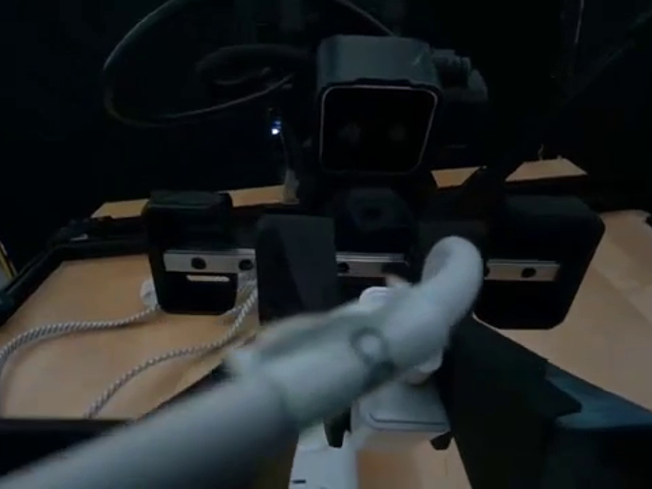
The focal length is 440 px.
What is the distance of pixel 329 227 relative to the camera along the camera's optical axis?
0.17 meters

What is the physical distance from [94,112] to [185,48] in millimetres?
285

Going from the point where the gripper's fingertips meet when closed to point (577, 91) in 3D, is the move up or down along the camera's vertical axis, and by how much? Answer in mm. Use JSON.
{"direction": "up", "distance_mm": 195}

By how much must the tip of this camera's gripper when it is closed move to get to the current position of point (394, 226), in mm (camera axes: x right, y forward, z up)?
(19, 76, 28)

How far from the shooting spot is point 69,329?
42.7 cm

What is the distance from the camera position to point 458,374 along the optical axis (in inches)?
3.38

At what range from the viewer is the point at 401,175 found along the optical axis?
18.7 cm

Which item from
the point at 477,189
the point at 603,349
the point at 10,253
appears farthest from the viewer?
the point at 10,253

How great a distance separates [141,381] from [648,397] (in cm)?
38.4

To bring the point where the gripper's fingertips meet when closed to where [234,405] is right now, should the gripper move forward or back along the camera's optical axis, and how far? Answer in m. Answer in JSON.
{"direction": "back", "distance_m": 0.050}

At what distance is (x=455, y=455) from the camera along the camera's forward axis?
0.28 metres

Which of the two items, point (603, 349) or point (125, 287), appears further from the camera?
point (125, 287)

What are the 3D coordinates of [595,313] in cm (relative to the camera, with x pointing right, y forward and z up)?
(24.1, 39.1, -6.1)

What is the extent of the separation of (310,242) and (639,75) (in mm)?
505

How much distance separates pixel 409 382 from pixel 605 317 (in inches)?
14.30

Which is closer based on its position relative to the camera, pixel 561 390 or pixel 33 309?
pixel 561 390

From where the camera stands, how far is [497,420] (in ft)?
0.23

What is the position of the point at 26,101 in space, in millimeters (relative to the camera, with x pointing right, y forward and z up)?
(-718, 1043, 343)

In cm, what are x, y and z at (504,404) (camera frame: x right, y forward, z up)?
(2.8, 6.9, -2.5)

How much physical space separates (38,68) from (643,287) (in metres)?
1.21

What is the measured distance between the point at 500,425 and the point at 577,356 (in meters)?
0.33

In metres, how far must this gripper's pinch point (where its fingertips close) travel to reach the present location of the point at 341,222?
0.08

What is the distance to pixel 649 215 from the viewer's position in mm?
531

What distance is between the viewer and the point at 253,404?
61 millimetres

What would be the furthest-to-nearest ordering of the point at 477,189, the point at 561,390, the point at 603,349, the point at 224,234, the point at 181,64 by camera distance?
the point at 181,64, the point at 477,189, the point at 603,349, the point at 224,234, the point at 561,390

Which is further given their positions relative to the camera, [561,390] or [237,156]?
[237,156]

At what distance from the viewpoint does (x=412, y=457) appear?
0.935ft
